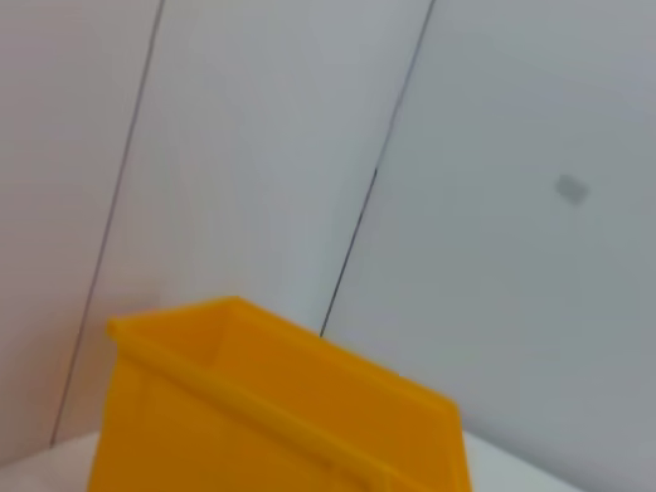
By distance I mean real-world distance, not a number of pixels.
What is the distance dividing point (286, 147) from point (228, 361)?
19.6cm

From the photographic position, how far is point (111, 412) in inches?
17.59

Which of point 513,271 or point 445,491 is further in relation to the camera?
point 513,271

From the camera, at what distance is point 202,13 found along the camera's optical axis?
1.605ft

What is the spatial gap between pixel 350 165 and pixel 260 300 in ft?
0.558

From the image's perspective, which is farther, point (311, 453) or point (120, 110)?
point (120, 110)

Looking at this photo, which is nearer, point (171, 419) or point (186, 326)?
point (171, 419)

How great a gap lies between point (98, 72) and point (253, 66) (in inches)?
6.02

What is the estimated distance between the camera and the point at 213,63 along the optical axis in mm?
518

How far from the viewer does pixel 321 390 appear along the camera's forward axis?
523 mm

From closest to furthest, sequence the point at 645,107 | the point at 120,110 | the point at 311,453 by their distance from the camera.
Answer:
the point at 311,453 → the point at 120,110 → the point at 645,107

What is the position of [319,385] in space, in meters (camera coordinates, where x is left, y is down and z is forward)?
(0.006, 0.096, 0.523)

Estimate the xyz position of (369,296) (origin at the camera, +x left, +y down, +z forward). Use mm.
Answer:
(-46, 56, 855)

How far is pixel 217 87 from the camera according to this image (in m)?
0.532

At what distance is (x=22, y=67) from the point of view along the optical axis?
0.386 meters

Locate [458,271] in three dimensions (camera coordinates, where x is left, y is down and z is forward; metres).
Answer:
(-0.137, 0.027, 0.809)

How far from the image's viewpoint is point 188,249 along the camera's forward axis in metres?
0.571

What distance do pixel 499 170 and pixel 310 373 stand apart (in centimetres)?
35.8

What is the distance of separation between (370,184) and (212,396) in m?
0.468

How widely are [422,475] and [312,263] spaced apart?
1.072ft

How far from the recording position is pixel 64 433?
52.2cm

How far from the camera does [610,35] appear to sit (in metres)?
0.734

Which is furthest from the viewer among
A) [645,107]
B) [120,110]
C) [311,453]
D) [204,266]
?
[645,107]
